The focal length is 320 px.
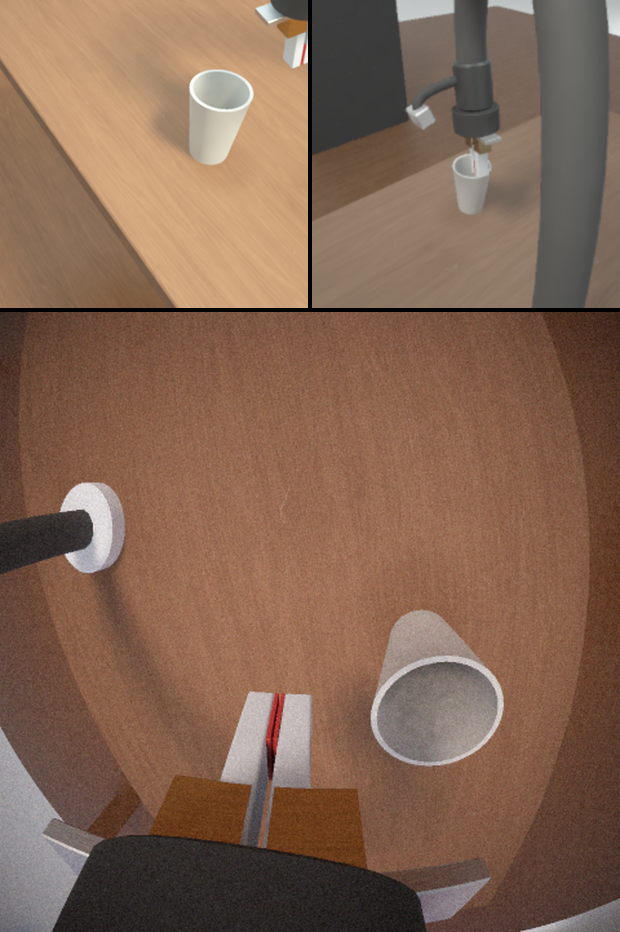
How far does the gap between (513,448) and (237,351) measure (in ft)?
0.727

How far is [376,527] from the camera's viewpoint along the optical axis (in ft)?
0.713

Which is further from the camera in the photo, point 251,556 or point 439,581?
point 251,556

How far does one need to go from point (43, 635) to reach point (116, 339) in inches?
83.02

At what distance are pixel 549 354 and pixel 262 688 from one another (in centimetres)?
37.9

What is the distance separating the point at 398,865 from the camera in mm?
351

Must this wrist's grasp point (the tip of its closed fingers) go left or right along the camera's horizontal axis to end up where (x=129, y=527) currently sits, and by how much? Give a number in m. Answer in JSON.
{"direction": "left", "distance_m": 0.156}

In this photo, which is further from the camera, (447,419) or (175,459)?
(175,459)

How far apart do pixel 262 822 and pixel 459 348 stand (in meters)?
0.535

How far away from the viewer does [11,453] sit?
3.924ft

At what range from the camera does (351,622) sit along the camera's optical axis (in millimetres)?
245

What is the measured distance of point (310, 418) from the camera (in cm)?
19.8

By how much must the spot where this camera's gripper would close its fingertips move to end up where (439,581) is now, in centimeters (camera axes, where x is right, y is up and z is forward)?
(10.5, 6.3, 10.6)

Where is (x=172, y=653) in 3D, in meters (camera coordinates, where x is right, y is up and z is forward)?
(-0.135, -0.031, 0.295)

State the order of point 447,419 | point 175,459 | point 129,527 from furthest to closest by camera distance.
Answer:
point 129,527
point 175,459
point 447,419

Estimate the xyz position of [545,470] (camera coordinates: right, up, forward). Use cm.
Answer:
(17.1, 11.1, 17.2)

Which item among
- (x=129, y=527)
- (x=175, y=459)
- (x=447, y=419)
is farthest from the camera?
(x=129, y=527)

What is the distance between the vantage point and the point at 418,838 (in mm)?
322

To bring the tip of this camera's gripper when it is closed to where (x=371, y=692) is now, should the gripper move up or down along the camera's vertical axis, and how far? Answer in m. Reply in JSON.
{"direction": "down", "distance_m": 0.026}

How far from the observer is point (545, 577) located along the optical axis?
0.199 metres

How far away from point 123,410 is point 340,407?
202 millimetres

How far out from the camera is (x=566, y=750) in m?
1.106

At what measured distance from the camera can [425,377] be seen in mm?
170

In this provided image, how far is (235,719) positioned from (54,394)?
0.431 meters

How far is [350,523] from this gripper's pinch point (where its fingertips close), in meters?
0.153

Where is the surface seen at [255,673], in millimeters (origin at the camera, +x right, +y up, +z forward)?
(-49, -45, 280)
